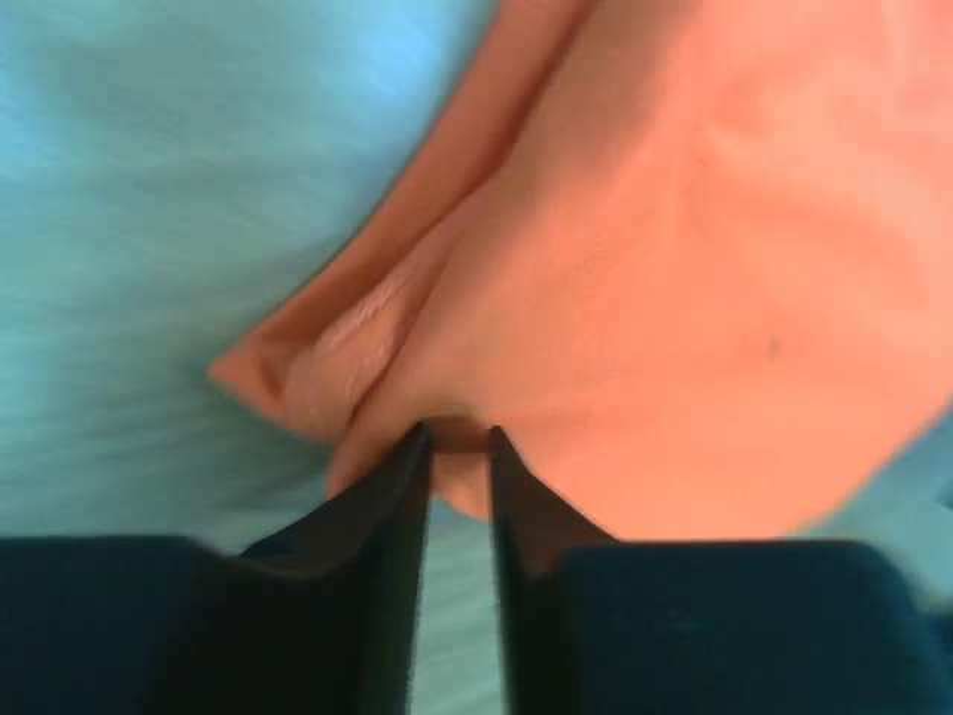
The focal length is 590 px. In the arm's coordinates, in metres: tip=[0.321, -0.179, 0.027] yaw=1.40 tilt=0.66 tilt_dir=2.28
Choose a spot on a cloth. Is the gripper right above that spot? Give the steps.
Cloth: pixel (657, 253)
Going straight down, the gripper lands at: (446, 428)
Error right in the picture ~ 0.065 m
Error up in the picture ~ 0.041 m
Picture right, in the arm's axes = (cos(yaw), sin(yaw)) = (cos(1.40), sin(1.40)) = (0.170, 0.985)
Picture up, in the arm's axes = (-sin(yaw), cos(yaw)) = (-0.985, 0.170)
Move = error right * picture right + error up * picture up = 0.065 * (0.170, 0.985) + 0.041 * (-0.985, 0.170) = (-0.029, 0.071) m
Target = tip + move = (0.321, -0.179) + (-0.029, 0.071) = (0.292, -0.108) m
Distance to move = sqrt((-0.029)**2 + 0.071**2) = 0.077 m
Lined up (within 0.02 m)? 0.077 >= 0.02, so no
